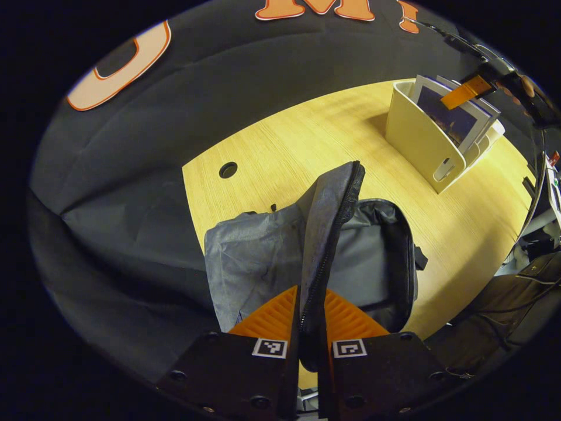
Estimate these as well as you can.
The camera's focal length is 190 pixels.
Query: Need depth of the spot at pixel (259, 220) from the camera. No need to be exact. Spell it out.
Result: three hundred fifty-five millimetres
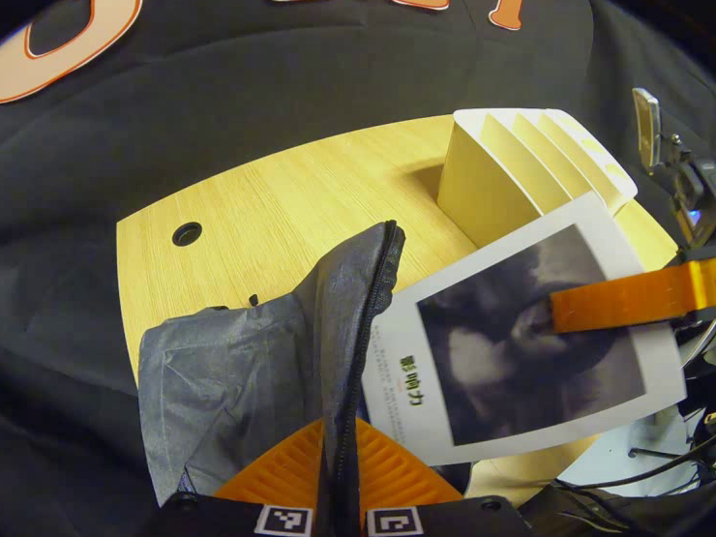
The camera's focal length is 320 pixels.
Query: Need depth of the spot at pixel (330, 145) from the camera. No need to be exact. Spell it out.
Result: six hundred four millimetres
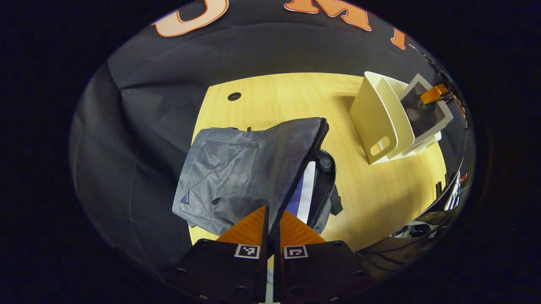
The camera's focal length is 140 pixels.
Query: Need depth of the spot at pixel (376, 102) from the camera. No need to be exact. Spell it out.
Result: two hundred twenty-eight millimetres
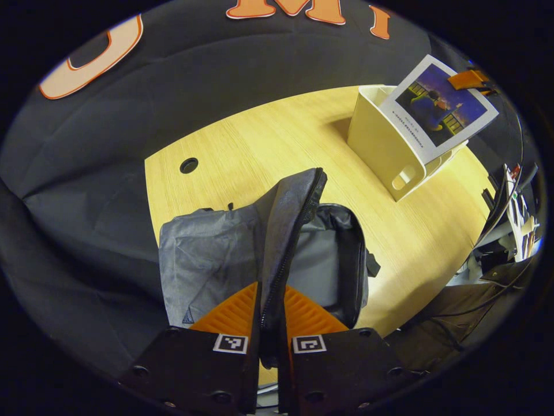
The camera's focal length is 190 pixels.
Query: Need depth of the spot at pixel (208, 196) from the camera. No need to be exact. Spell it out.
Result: three hundred ninety-two millimetres
